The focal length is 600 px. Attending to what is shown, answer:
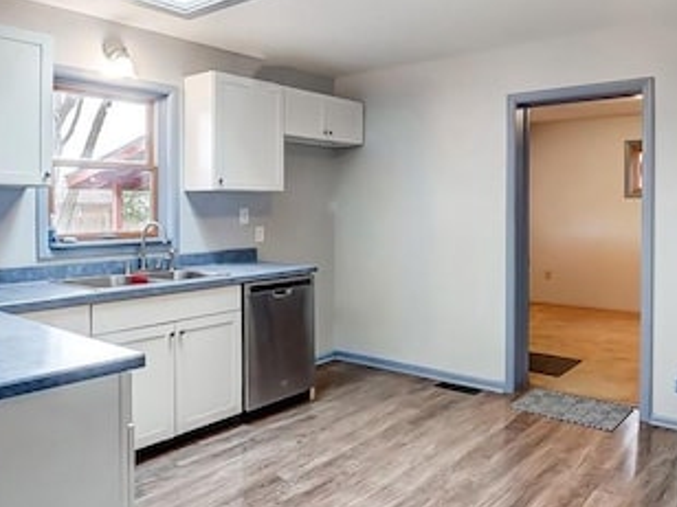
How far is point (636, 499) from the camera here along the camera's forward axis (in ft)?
8.64

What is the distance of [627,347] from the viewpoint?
5.31 m

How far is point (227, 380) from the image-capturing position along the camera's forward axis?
353 cm

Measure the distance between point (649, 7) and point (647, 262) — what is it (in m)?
1.46

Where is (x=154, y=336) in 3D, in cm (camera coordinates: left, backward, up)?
(93, -315, -42)

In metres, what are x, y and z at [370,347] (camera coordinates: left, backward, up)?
(-0.27, -4.88, -0.75)

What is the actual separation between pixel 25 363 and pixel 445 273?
327 cm

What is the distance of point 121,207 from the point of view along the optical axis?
12.3 ft

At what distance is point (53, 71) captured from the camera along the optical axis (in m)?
3.23

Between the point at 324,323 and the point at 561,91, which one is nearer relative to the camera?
the point at 561,91

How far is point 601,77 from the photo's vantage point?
3.56 metres

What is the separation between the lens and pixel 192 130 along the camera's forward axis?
12.5 ft

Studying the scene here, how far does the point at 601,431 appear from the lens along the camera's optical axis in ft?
11.2

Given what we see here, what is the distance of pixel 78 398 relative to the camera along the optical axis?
1.60 metres

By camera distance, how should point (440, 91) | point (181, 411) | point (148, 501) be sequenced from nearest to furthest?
point (148, 501)
point (181, 411)
point (440, 91)

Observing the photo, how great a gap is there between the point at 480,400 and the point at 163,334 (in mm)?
2084

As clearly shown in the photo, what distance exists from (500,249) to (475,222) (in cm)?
26

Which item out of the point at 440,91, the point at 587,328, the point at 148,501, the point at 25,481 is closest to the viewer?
the point at 25,481

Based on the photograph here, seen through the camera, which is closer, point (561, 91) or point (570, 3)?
point (570, 3)

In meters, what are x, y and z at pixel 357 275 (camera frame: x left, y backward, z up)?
(-0.17, -4.92, -0.16)

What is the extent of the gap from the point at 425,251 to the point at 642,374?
169 centimetres

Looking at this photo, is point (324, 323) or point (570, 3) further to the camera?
point (324, 323)

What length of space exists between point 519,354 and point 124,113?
3.07 meters
